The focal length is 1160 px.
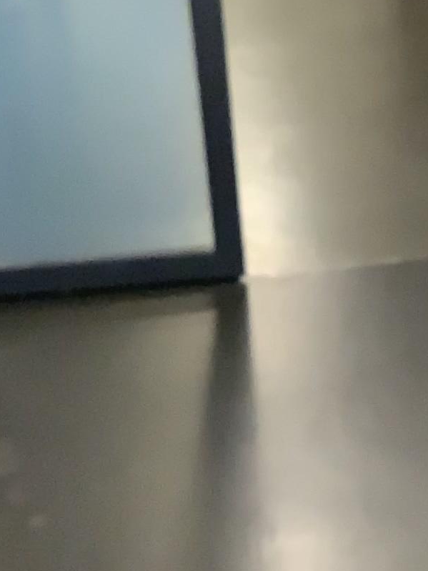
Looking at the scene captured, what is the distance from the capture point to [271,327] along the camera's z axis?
3.11m

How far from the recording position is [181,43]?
320 cm

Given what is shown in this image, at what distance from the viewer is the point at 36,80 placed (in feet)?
10.7

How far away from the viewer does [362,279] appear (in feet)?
11.0

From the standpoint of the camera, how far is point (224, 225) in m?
3.36

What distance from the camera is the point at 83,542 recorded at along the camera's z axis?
2.31 m

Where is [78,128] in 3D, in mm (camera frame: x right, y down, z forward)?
(-385, -447, 3337)

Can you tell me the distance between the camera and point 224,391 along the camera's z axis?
2.81 meters

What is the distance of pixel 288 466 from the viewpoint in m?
2.48

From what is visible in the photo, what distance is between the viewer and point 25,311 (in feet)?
11.0
